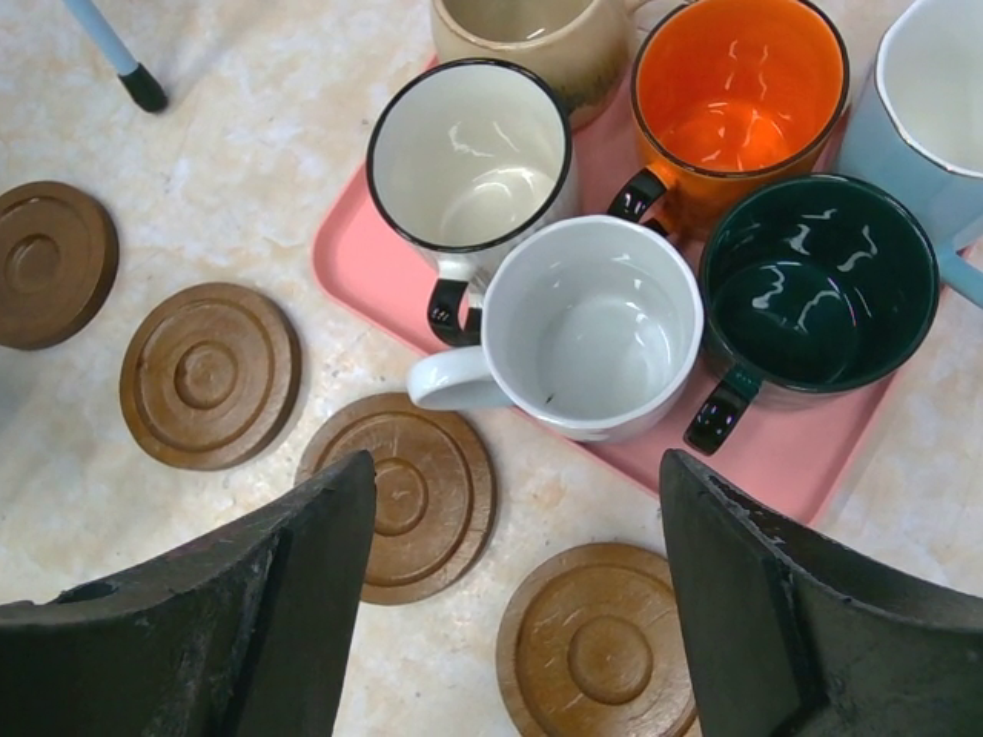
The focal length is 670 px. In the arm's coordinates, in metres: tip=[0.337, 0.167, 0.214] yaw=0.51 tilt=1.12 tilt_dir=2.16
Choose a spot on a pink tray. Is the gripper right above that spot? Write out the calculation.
Pink tray: at (790, 459)
Where the gripper would land: (583, 505)
Offset right in the image ≈ 0.102 m
Offset up in the image ≈ 0.021 m
Image right, in the arm's axes = (cos(yaw), sin(yaw)) = (cos(0.51), sin(0.51)) = (0.873, 0.488)
Image up, in the arm's axes = (-sin(yaw), cos(yaw)) = (-0.488, 0.873)
Move = offset right * image right + offset up * image up = 0.102 * (0.873, 0.488) + 0.021 * (-0.488, 0.873) = (0.079, 0.068) m
New position = tip + move = (0.337, 0.167) + (0.079, 0.068) = (0.416, 0.235) m
Length of the move = sqrt(0.079^2 + 0.068^2) = 0.104 m
Lined up (within 0.02 m)? 0.104 >= 0.02, so no
